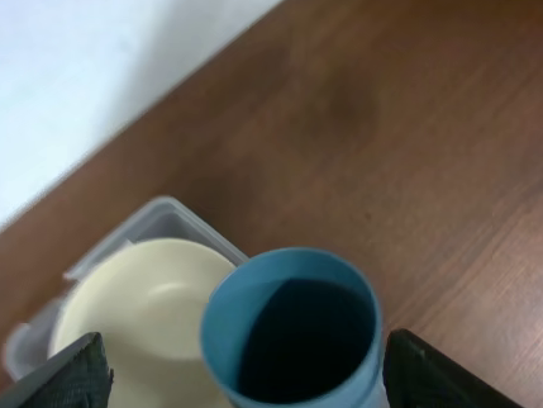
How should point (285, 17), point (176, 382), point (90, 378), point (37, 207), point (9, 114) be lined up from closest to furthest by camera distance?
point (90, 378)
point (176, 382)
point (9, 114)
point (37, 207)
point (285, 17)

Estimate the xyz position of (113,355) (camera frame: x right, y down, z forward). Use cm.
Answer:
(-14.0, 13.4, 35.5)

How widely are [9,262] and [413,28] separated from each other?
0.58 meters

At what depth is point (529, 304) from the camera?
38.7cm

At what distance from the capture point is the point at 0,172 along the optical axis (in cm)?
43.4

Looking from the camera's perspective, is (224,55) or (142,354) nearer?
(142,354)

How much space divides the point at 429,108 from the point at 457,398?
476 millimetres

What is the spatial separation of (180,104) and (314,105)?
0.17 m

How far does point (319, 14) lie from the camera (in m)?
0.58

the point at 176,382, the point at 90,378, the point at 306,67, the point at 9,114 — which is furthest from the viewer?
the point at 306,67

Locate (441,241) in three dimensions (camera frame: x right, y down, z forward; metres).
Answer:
(0.170, 0.038, 0.420)

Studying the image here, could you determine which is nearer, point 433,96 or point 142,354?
point 142,354

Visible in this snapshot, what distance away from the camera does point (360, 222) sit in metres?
0.44

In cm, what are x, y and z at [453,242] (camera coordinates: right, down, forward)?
(18.1, 3.9, 41.8)

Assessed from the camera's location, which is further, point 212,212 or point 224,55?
point 224,55

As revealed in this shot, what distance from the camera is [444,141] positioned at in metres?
0.47

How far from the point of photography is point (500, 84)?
0.50 m

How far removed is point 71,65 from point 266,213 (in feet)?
0.85

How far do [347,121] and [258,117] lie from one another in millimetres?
107

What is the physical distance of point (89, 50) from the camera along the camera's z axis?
42.6 centimetres

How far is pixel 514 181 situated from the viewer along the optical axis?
0.44 meters

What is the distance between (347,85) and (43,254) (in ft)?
1.36

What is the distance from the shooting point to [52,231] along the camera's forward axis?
0.47m
